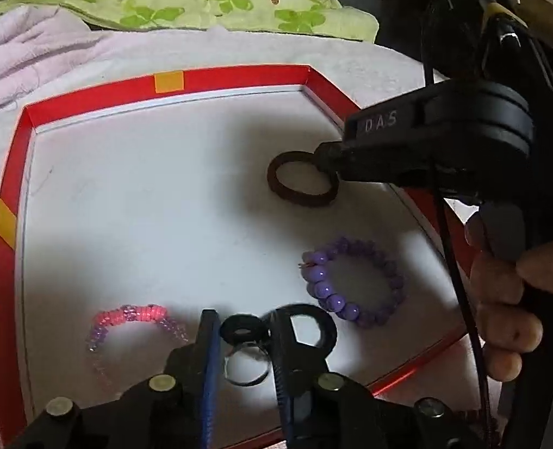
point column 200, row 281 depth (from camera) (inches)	6
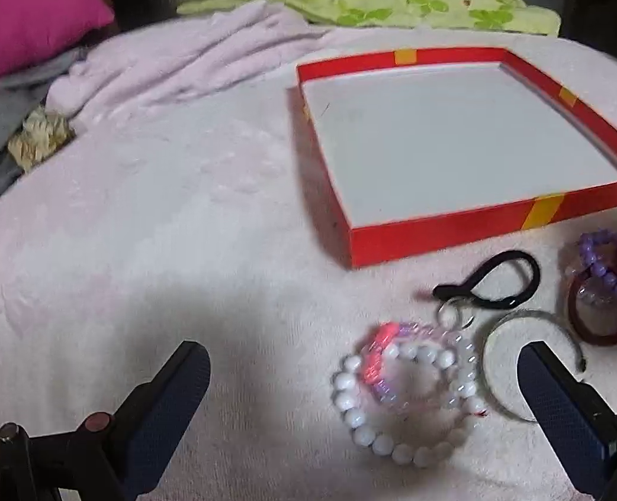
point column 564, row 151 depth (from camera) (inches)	10
